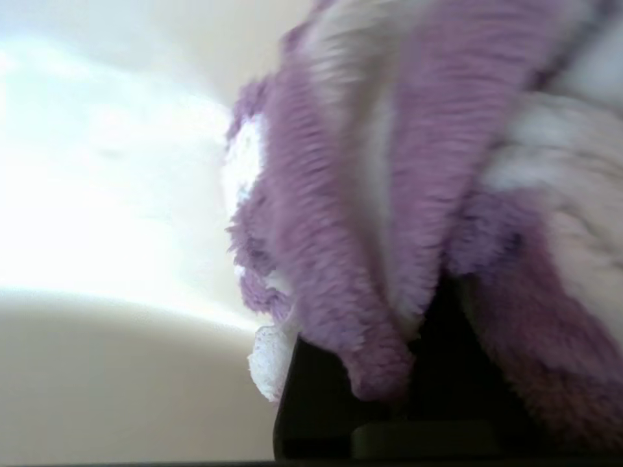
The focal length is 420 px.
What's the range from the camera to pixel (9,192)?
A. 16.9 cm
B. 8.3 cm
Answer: A.
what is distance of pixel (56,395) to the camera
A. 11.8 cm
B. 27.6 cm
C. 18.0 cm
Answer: C.
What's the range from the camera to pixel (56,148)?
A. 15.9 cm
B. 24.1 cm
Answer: A.
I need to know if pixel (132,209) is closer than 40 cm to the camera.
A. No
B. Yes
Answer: B.
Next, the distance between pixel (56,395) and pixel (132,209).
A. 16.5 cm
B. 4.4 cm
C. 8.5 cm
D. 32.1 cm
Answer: C.
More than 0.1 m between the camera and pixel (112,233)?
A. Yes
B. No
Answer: A.
